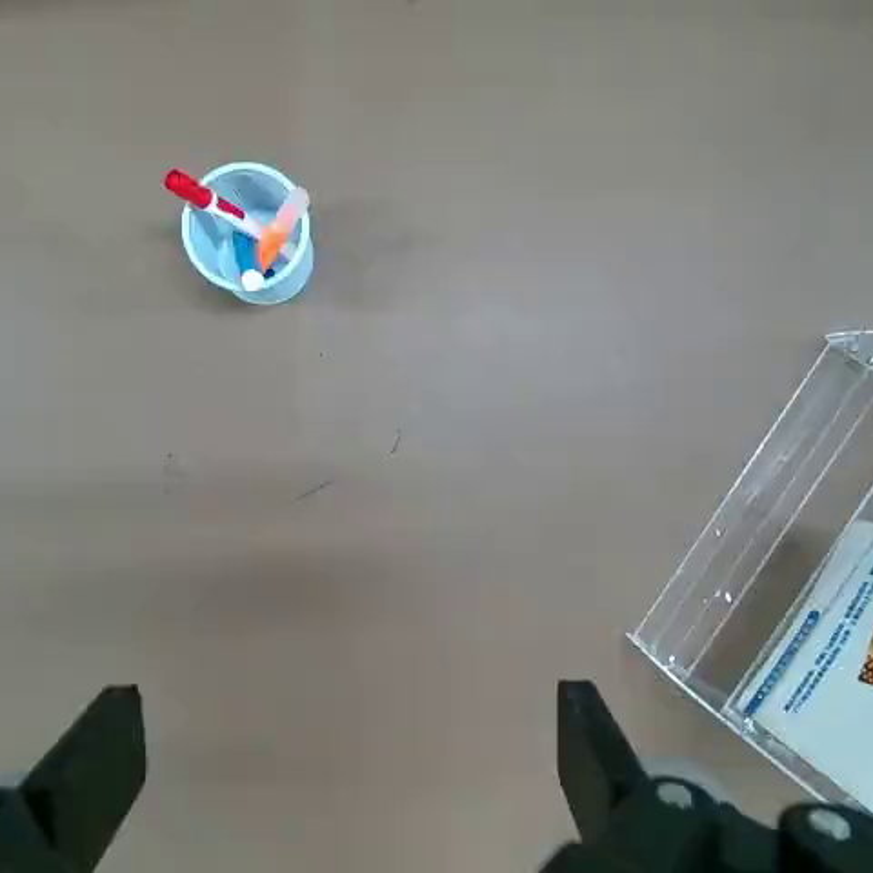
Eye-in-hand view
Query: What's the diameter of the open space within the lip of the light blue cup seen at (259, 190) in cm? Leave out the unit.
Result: 8
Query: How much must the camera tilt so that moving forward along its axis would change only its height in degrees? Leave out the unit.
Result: 5
